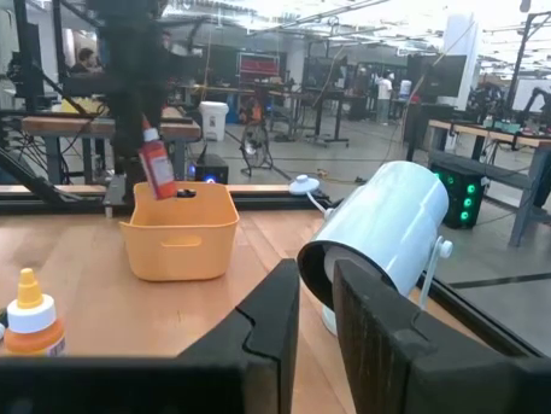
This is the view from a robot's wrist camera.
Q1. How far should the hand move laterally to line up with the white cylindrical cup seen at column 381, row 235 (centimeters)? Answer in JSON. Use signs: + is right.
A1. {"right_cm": 7.7}

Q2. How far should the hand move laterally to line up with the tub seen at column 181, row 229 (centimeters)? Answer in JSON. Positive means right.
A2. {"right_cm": -12.5}

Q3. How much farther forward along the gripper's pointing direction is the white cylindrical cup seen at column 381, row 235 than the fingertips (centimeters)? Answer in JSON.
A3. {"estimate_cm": 22.2}

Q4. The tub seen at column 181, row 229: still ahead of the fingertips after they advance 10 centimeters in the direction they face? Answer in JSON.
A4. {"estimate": true}

